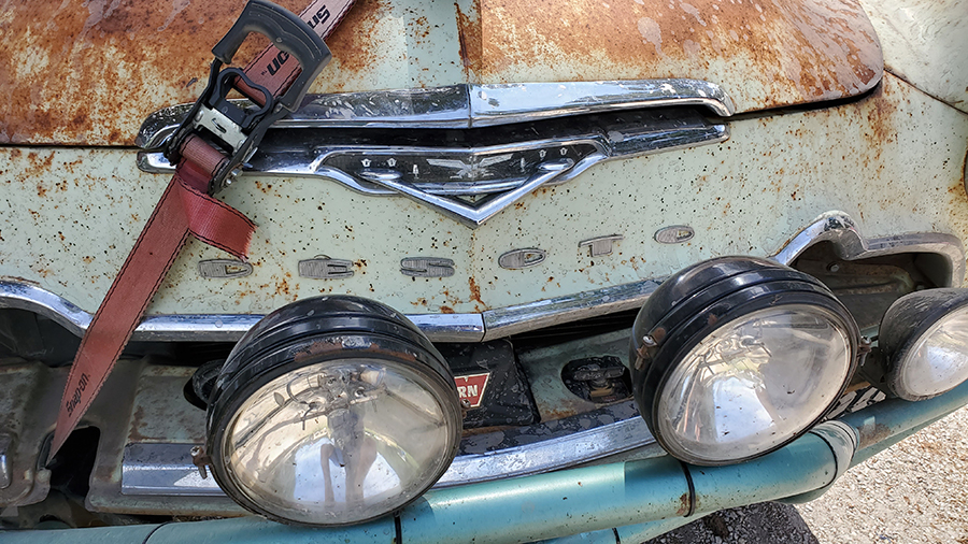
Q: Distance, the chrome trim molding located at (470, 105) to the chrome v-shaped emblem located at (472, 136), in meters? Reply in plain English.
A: As the crow flies, the chrome trim molding located at (470, 105) to the chrome v-shaped emblem located at (472, 136) is 0.03 m.
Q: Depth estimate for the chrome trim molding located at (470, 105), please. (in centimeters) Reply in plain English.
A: From the lens, the chrome trim molding located at (470, 105) is about 97 cm away.
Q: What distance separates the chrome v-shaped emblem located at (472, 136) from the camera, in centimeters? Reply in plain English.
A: The chrome v-shaped emblem located at (472, 136) sits 99 cm from the camera.
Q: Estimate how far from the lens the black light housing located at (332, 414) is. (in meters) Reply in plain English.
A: Looking through the camera, the black light housing located at (332, 414) is about 0.88 m away.
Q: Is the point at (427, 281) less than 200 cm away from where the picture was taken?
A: Yes
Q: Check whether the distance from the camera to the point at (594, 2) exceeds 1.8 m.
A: No
